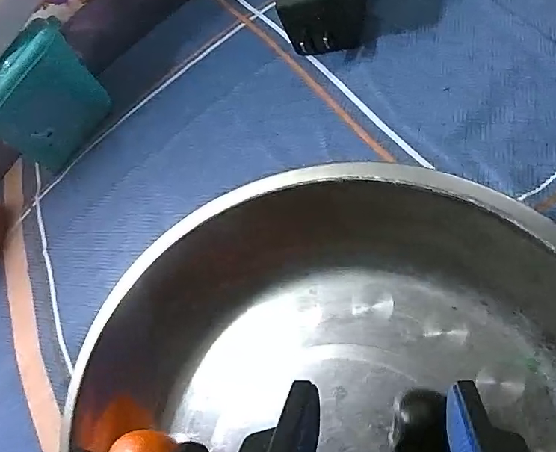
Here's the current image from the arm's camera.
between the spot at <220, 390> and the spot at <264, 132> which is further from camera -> the spot at <264, 132>
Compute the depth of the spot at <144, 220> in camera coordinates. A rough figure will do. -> 244mm
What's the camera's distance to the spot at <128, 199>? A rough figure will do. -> 259mm
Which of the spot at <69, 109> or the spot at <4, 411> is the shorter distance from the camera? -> the spot at <4, 411>
